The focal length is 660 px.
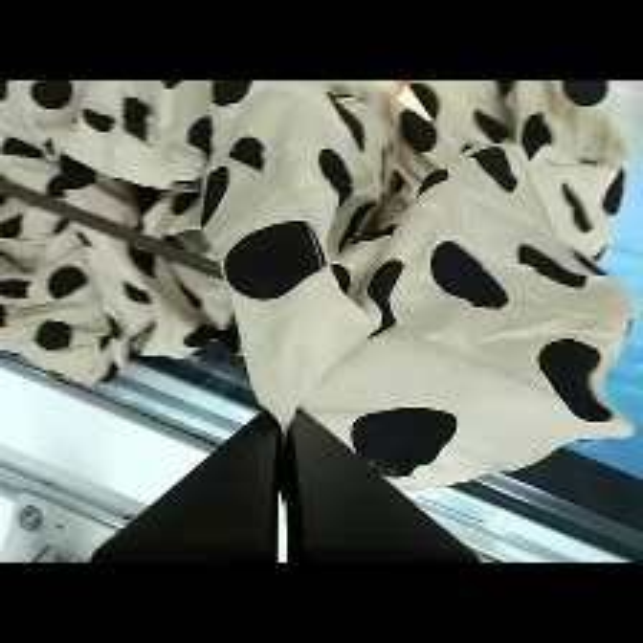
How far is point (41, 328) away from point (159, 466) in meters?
0.140

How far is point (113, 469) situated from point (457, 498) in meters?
0.270

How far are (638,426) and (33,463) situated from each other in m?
0.456

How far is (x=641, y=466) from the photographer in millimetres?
464

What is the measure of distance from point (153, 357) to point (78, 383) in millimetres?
67

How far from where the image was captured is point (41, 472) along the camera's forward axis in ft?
1.758

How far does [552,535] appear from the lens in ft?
1.597

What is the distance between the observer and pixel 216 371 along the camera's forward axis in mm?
498

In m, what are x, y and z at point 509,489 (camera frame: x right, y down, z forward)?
(0.170, 0.098, 0.485)

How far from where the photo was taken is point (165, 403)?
20.22 inches

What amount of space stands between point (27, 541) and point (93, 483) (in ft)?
0.238

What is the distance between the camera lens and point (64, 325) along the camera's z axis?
1.558ft

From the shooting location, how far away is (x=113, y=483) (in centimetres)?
53.2

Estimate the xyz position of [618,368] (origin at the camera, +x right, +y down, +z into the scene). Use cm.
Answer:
(23.0, 0.8, 44.7)

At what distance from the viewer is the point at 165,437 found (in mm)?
518

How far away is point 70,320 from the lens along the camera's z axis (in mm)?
473

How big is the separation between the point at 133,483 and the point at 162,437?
1.86 inches

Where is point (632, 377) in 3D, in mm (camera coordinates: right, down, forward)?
(239, 14, 447)
